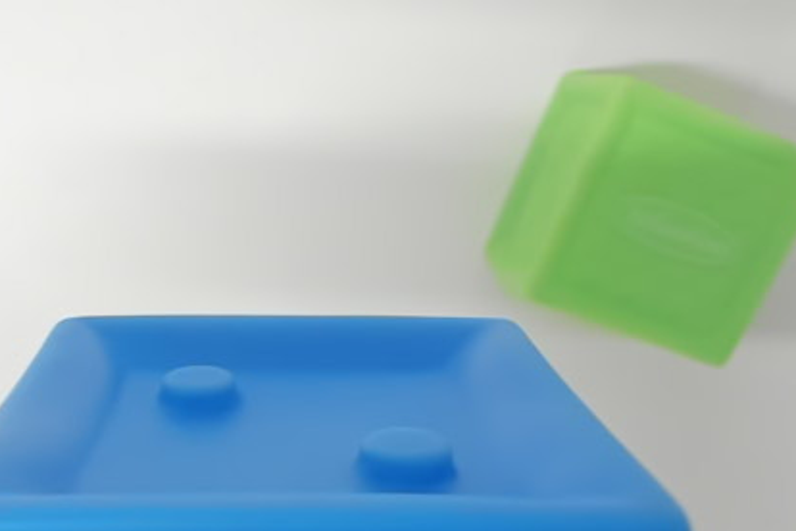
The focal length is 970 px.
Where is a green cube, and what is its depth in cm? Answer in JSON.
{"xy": [654, 214], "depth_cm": 23.0}
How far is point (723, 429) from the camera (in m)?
0.301
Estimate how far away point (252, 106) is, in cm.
27.4
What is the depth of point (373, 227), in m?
0.284
